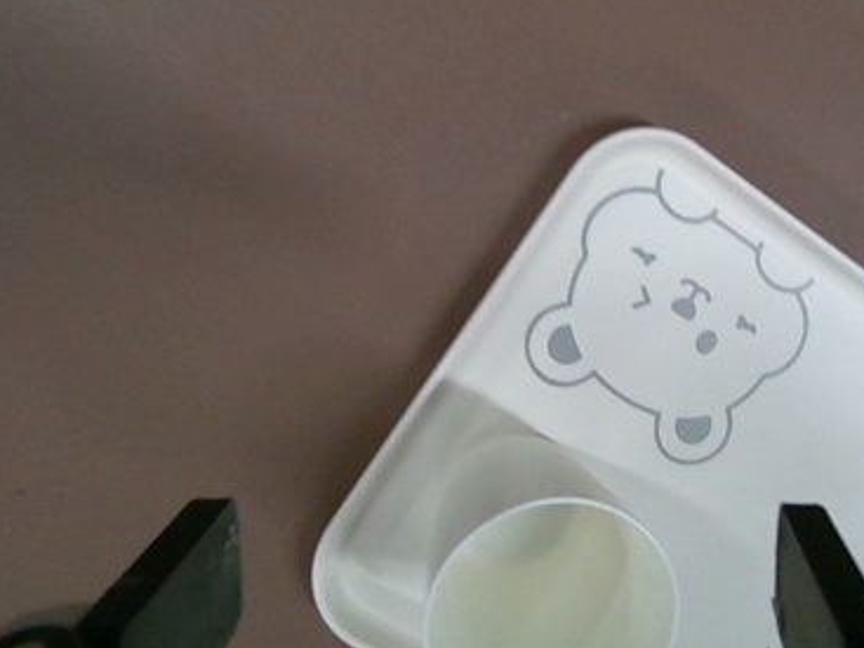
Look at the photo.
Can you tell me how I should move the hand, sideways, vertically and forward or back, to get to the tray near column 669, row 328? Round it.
Right: 5 centimetres, up: 0 centimetres, forward: 18 centimetres.

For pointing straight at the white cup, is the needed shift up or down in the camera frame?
Down.

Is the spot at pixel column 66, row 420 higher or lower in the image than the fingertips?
The spot at pixel column 66, row 420 is higher in the image.

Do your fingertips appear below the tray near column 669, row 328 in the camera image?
Yes.

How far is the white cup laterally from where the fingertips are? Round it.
Right: 1 centimetre.

